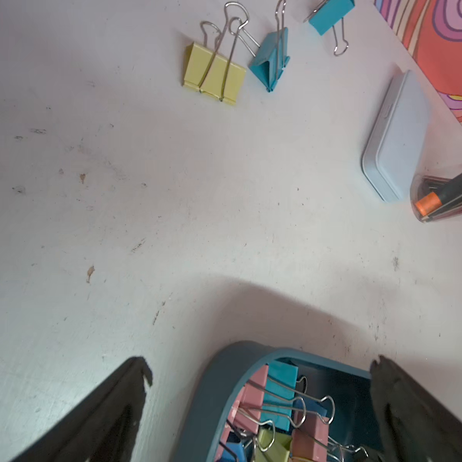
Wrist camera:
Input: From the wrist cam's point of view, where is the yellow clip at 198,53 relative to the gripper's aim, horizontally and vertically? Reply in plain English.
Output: Centering the claw on the yellow clip at 198,53 means moving it 4.8 centimetres to the left and 11.1 centimetres up.
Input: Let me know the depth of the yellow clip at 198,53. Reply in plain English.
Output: The camera sees the yellow clip at 198,53 at a depth of 21.2 centimetres.
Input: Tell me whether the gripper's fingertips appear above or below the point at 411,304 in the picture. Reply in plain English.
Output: In the picture, the gripper's fingertips are below the point at 411,304.
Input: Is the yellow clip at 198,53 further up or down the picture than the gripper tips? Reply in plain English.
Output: In the picture, the yellow clip at 198,53 appears further up.
